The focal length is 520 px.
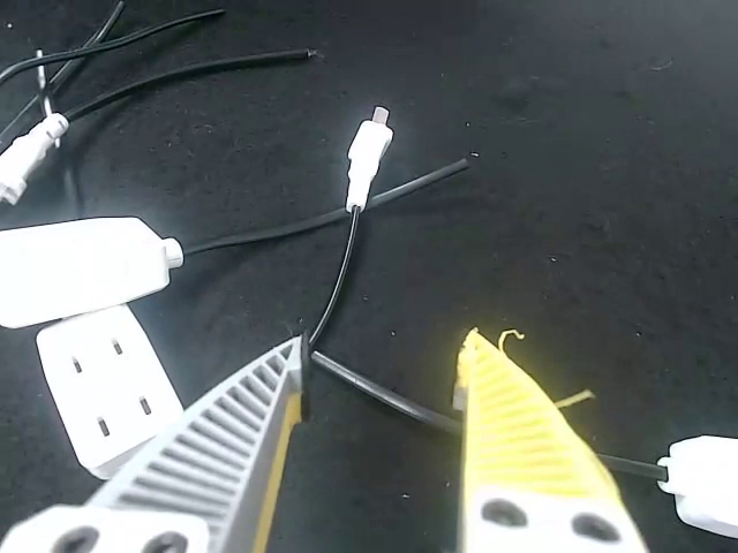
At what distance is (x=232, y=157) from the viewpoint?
232mm

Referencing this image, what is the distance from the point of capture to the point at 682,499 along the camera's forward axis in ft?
0.59

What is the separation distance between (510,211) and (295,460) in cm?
14.7

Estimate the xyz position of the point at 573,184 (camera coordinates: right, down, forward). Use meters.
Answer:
(0.108, -0.042, 0.261)

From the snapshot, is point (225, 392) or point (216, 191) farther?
point (216, 191)

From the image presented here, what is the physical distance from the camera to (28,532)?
6.7 cm

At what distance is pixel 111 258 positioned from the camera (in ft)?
0.53

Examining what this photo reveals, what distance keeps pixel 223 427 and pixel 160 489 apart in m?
0.02

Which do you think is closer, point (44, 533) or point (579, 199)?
point (44, 533)

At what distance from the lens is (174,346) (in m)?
0.18

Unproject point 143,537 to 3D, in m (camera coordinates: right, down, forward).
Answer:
(-0.027, 0.035, 0.068)

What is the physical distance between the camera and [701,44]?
35.2 centimetres

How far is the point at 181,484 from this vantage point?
83 millimetres

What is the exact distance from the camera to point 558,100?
293mm

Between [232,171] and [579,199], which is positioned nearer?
[232,171]

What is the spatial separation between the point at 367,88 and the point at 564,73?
0.405ft

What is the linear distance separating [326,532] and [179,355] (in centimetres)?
7.6
